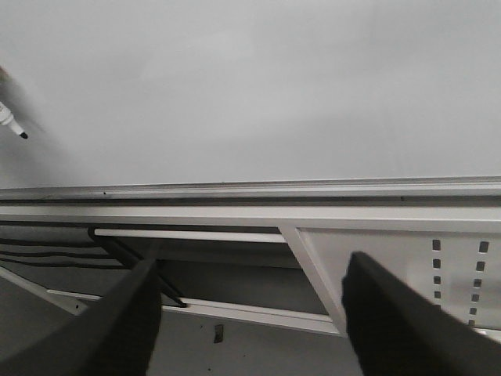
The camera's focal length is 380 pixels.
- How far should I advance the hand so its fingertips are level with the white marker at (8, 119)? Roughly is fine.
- Approximately 26 cm.
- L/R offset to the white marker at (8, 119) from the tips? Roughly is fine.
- About 23 cm left.
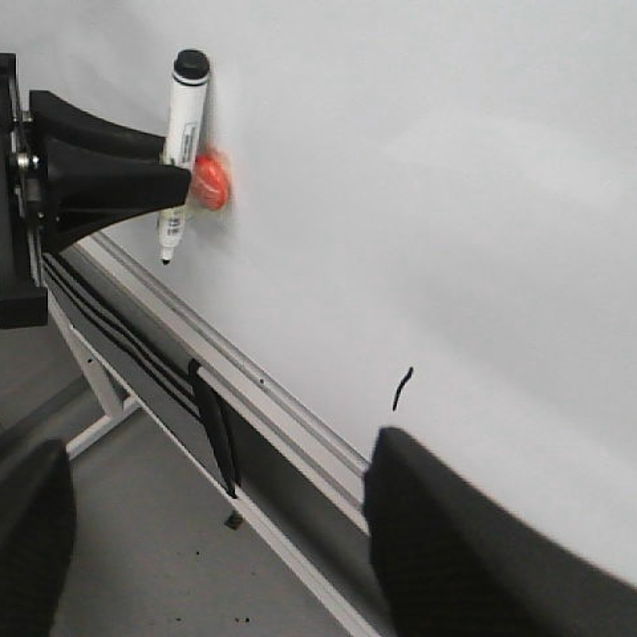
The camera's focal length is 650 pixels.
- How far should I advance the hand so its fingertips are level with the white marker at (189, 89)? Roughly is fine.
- Approximately 19 cm.
